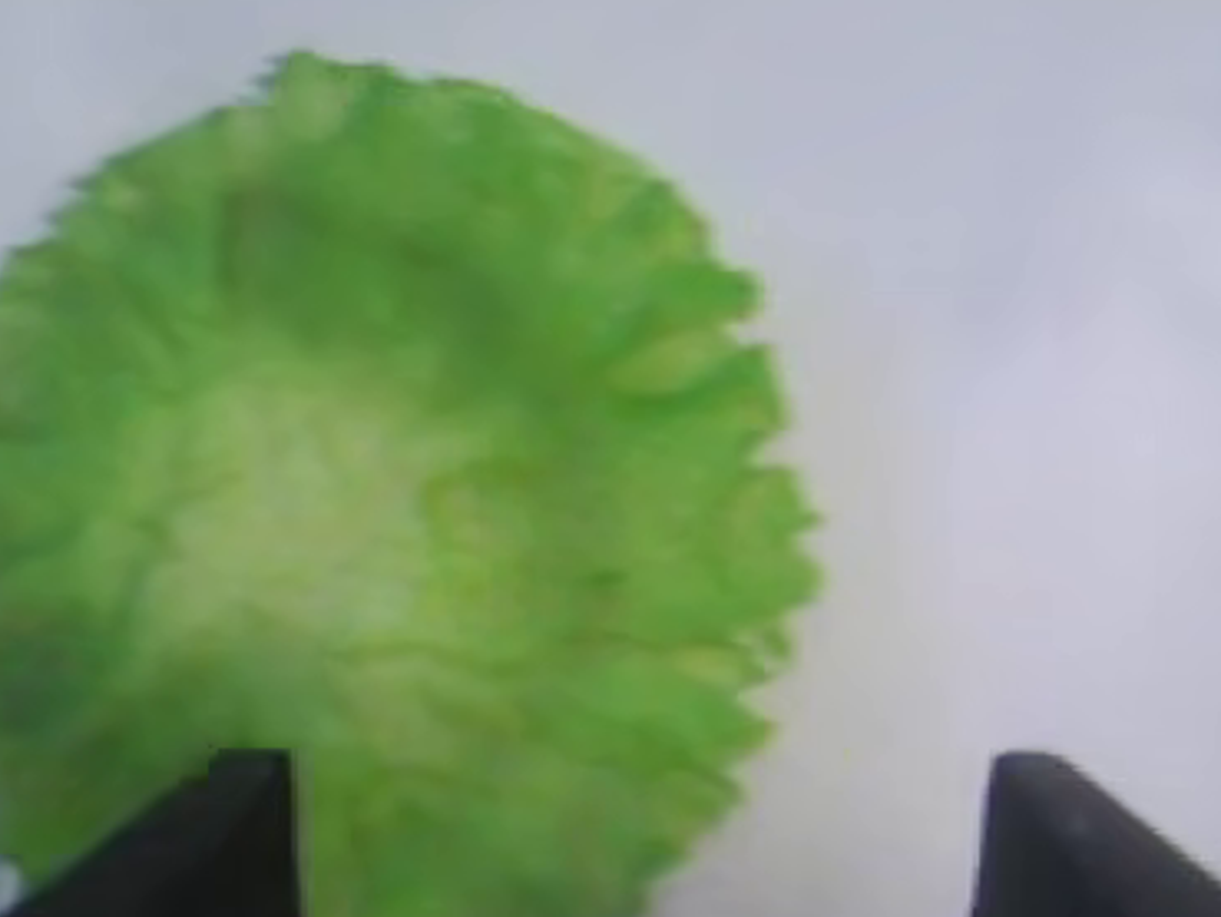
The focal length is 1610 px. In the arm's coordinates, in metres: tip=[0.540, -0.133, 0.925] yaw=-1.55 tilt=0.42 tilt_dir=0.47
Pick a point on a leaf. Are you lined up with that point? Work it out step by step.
Leaf: pixel (359, 647)
Where the gripper would land: (747, 751)
Offset right in the picture ≈ -0.049 m
Offset up in the picture ≈ 0.012 m
Picture right, in the arm's axes = (cos(yaw), sin(yaw)) = (cos(-1.55), sin(-1.55)) = (0.021, -1.000)
Picture up, in the arm's axes = (-sin(yaw), cos(yaw)) = (1.000, 0.021)
Move = offset right · picture right + offset up · picture up = -0.049 · (0.021, -1.000) + 0.012 · (1.000, 0.021) = (0.011, 0.049) m
Target = tip + move = (0.540, -0.133) + (0.011, 0.049) = (0.551, -0.084) m
Length of the move = √(0.011² + 0.049²) = 0.050 m
Lined up (within 0.02 m)? 0.050 ≥ 0.02, so no
